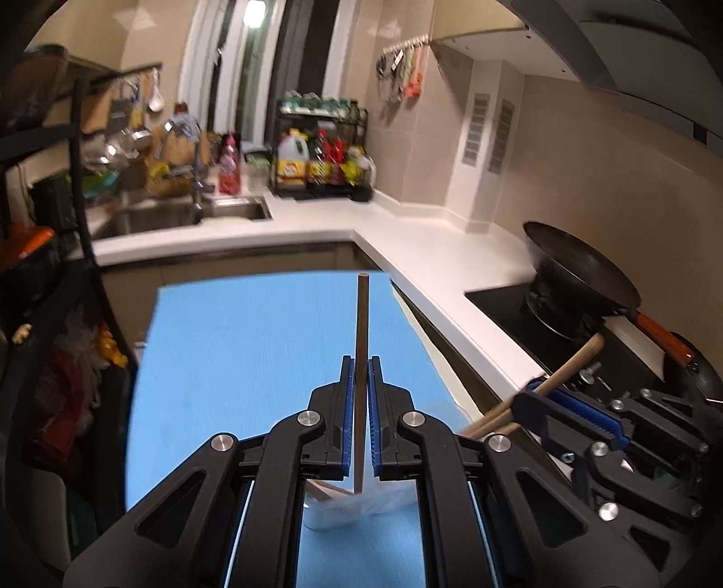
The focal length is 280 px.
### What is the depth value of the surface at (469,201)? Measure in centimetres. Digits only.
94.5

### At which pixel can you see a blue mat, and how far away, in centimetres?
(235,344), 43.2 cm

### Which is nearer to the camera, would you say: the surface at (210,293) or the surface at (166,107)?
surface at (210,293)

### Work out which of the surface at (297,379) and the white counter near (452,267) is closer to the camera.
surface at (297,379)

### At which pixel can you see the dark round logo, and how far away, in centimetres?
Not visible.

